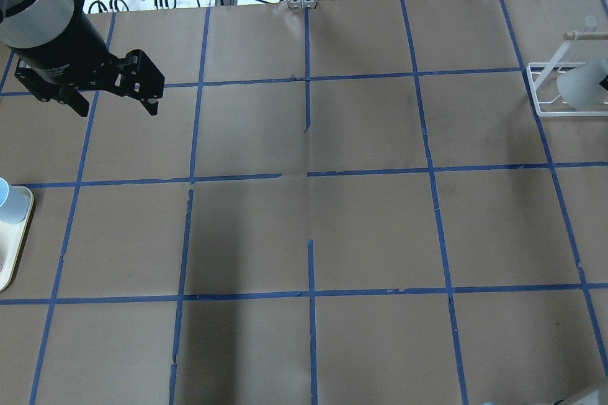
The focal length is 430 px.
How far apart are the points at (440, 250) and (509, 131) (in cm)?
30.6
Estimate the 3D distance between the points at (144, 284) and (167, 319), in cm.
8.2
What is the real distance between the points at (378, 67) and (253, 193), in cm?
40.8
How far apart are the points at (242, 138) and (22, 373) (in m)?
0.584
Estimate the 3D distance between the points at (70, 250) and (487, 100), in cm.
91.0
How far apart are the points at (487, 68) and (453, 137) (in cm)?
19.7
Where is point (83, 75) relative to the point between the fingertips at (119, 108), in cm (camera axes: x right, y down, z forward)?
1.5, -1.2, -12.3
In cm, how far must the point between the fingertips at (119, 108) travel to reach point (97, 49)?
13.2
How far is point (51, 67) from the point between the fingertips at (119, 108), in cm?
14.5
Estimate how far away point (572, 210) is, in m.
0.828
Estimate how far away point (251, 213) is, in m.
0.860
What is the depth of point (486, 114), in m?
0.915
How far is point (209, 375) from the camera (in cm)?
73.9
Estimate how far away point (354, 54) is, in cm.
100.0
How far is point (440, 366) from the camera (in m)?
0.723
